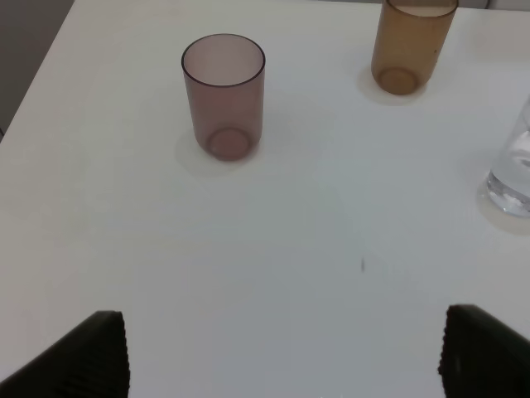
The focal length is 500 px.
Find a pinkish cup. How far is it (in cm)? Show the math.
Pixel: (224, 94)
Opposite edges: (223, 34), (223, 160)
Apparent span = 160 − 34 = 126 px
Actual span ≈ 10.4 cm
Depth = focal length × actual span ÷ apparent span = 500 × 10.4 ÷ 126 = 41.3 cm
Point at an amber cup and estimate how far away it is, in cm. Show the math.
Pixel: (410, 46)
Opposite edges: (376, 38), (440, 50)
Apparent span = √((440 − 376)² + (50 − 38)²) = 65 px
Actual span ≈ 6.0 cm
Depth = focal length × actual span ÷ apparent span = 500 × 6.0 ÷ 65 = 46.2 cm
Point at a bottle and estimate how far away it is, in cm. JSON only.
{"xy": [513, 166], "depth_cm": 39.8}
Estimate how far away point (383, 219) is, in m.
0.41
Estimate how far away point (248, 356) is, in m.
0.33
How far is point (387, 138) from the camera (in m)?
0.47
